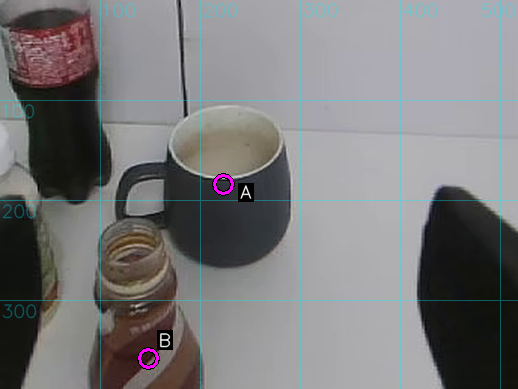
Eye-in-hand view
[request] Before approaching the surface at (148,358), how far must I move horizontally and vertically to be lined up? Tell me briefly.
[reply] Adjust 3.6 cm left and 16.9 cm down.
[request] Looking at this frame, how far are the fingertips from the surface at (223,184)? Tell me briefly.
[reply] Estimated at 33.1 cm.
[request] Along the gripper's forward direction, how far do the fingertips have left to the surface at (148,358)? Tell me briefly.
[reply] 15.3 cm or so.
